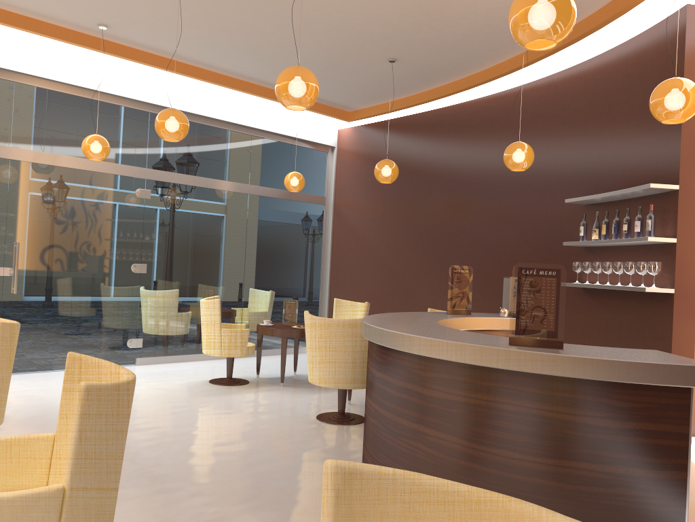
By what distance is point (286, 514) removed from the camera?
3482mm

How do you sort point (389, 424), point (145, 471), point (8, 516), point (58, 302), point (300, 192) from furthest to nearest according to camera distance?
point (300, 192) → point (58, 302) → point (145, 471) → point (389, 424) → point (8, 516)

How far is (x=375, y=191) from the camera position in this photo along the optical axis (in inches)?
376

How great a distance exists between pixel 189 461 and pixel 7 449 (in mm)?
1994

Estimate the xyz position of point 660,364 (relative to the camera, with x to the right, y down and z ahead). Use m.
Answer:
(1.37, 0.45, 2.62)

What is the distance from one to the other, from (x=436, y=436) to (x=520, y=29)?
2.02 m

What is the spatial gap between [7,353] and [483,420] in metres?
2.85

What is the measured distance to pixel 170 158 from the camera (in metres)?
8.31

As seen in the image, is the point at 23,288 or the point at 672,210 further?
the point at 23,288

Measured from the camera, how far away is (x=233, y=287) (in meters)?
9.05

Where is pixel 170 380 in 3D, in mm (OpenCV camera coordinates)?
(-2101, 1424, 7153)

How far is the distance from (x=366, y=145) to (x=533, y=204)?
3465 mm

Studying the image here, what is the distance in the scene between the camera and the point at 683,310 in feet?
16.5

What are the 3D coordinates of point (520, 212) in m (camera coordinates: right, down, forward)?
(2.10, -0.59, 7.30)

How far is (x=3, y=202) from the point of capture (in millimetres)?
6916

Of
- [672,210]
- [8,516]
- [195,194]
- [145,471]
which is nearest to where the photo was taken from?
[8,516]

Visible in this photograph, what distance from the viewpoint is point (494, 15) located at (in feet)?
19.5

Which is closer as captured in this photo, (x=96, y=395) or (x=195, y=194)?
(x=96, y=395)

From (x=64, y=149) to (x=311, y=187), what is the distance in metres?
3.91

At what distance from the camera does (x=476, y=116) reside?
26.4ft

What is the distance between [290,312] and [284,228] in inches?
93.8

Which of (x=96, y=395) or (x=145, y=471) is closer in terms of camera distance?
(x=96, y=395)

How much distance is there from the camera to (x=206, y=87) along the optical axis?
27.7 feet
